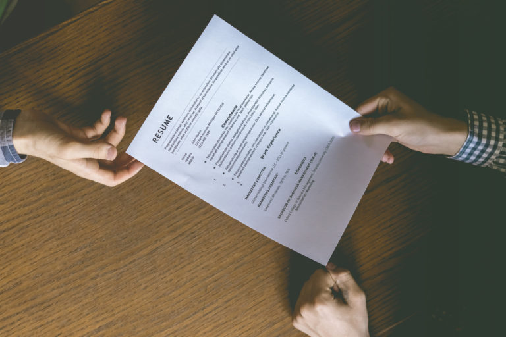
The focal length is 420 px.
the printed resume document distance from viewpoint: 0.565m
the printed resume document @ [259, 142] to point [246, 131] dist: 0.022m
point [28, 19]/point [246, 131] farther from lens: point [28, 19]
the shirt cuff @ [482, 140] camera range: 0.589m
measured depth of point [209, 54]: 0.547m
point [121, 183] camera depth: 0.598m
